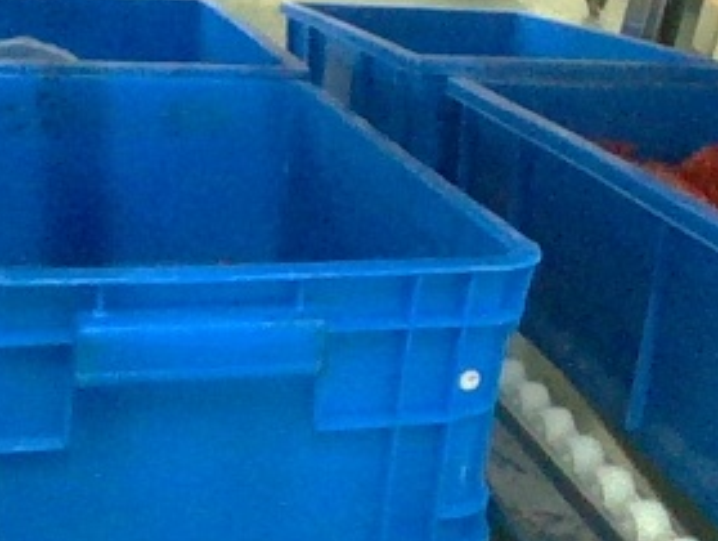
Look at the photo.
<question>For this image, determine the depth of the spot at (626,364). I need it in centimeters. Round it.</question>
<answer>Roughly 68 cm</answer>
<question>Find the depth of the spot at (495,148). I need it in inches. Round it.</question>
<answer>Roughly 33 in</answer>
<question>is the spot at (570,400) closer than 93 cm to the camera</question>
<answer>Yes</answer>
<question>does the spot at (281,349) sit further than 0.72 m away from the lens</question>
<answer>No</answer>
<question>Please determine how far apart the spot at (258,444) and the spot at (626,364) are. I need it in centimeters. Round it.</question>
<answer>Roughly 31 cm</answer>
